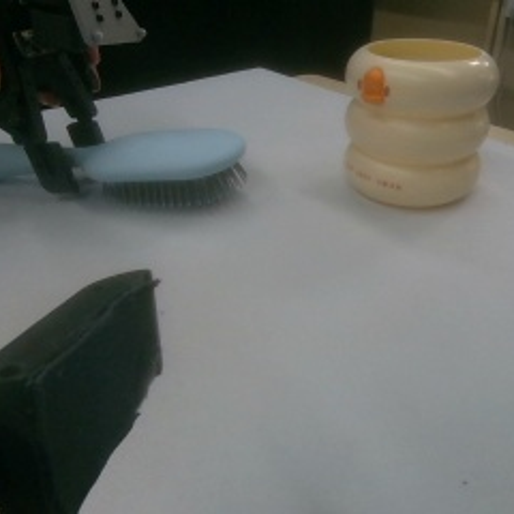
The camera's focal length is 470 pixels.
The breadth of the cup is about 0.10 m.
